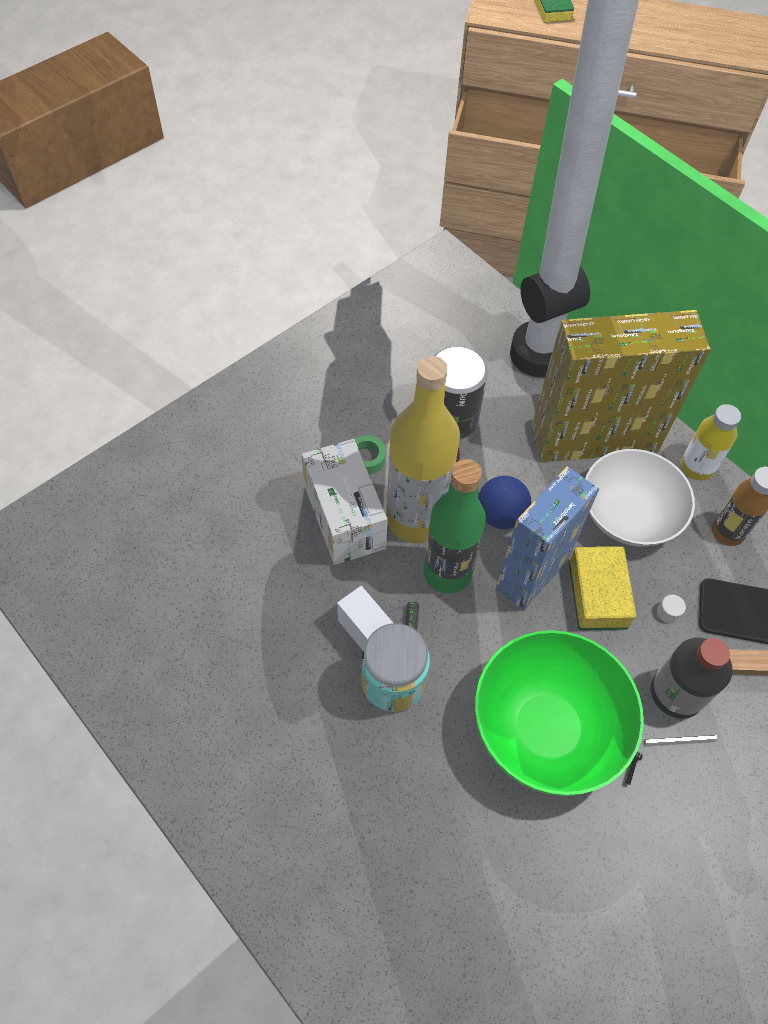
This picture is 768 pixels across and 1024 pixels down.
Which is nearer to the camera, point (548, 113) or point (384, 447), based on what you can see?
point (384, 447)

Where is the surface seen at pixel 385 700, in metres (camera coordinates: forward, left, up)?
(1.011, -0.002, -0.206)

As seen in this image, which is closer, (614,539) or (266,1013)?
(614,539)

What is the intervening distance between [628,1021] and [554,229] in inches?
33.50

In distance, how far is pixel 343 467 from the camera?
3.655 ft

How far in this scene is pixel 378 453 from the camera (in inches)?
47.67

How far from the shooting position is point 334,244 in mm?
2516

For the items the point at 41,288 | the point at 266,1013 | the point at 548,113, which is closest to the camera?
the point at 548,113

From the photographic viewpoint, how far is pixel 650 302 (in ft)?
4.858

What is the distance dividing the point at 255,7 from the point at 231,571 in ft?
8.465

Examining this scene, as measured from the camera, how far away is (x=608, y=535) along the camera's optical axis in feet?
3.707

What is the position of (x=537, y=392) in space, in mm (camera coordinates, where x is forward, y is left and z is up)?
(1274, -211, 165)

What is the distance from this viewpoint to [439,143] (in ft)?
8.947

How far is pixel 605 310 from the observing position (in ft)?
5.171

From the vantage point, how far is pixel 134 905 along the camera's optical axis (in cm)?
169.0

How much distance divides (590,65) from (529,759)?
723 mm

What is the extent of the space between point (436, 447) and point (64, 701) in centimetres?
122.3
